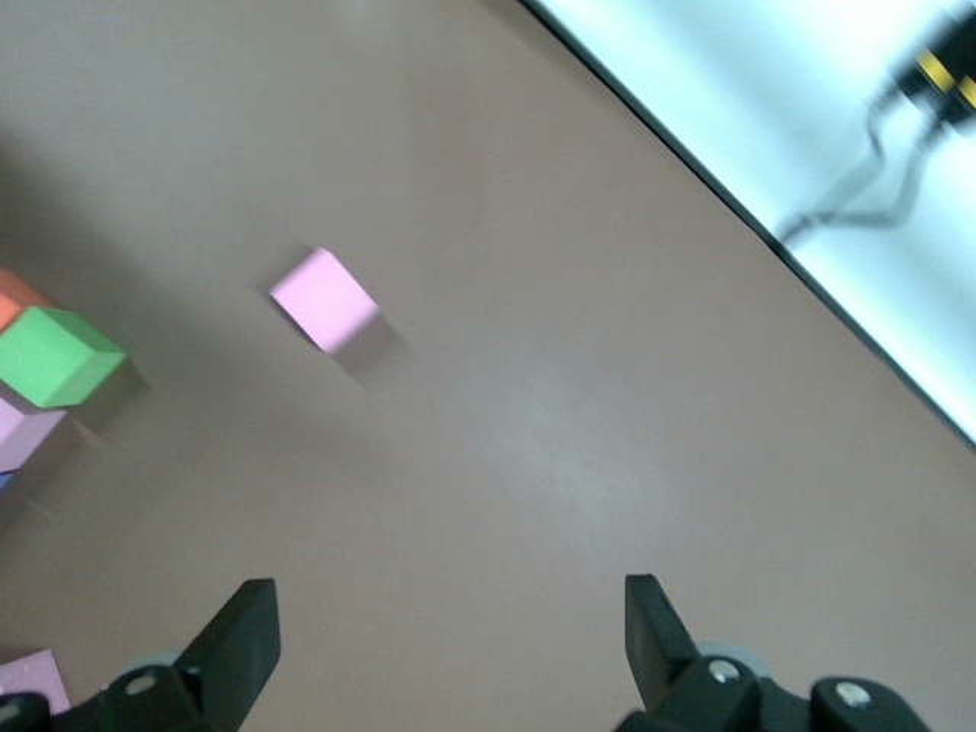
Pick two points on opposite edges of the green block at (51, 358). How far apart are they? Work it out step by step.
Real size: about 7.9 cm
Endpoints: (23, 393), (84, 320)
Apparent size = sqrt((84 - 23)^2 + (393 - 320)^2) = 95 px
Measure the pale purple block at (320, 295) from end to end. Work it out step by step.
Real size: about 7.2 cm
Endpoints: (296, 268), (354, 333)
Apparent size = sqrt((354 - 296)^2 + (333 - 268)^2) = 87 px
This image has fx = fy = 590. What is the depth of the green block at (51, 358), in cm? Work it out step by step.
Distance = focal length * real size / apparent size = 590 * 7.9 / 95 = 49.1 cm
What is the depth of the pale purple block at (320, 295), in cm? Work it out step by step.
Distance = focal length * real size / apparent size = 590 * 7.2 / 87 = 48.8 cm
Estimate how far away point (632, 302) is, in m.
0.60
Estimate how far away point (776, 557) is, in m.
0.62
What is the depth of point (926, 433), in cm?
65.5
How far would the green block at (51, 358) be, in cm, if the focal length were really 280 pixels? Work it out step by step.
Distance = focal length * real size / apparent size = 280 * 7.9 / 95 = 23.3 cm
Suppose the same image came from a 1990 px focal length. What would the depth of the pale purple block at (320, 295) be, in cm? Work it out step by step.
Distance = focal length * real size / apparent size = 1990 * 7.2 / 87 = 164.7 cm
